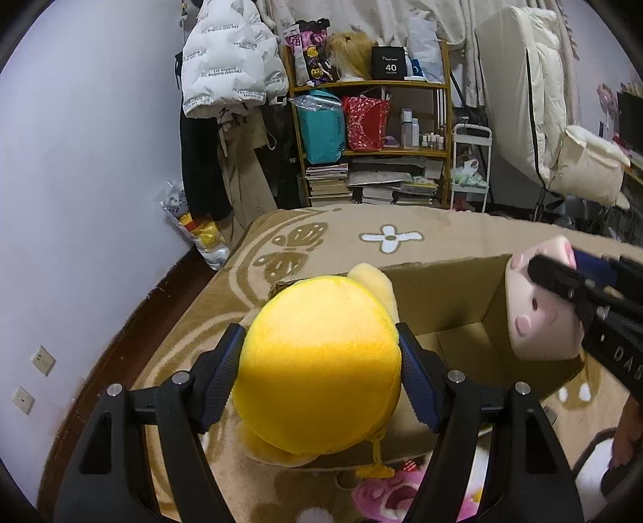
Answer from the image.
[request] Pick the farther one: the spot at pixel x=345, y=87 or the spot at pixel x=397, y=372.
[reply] The spot at pixel x=345, y=87
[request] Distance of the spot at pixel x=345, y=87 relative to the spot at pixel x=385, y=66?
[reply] 20.4 cm
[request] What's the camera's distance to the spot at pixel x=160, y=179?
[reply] 92.3 cm
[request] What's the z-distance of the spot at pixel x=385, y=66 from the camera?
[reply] 76.6 cm
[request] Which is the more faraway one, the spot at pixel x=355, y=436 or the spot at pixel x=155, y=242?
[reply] The spot at pixel x=155, y=242
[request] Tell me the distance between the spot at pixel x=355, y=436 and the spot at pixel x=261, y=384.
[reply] 4.5 cm
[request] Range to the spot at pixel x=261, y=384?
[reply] 9.5 cm
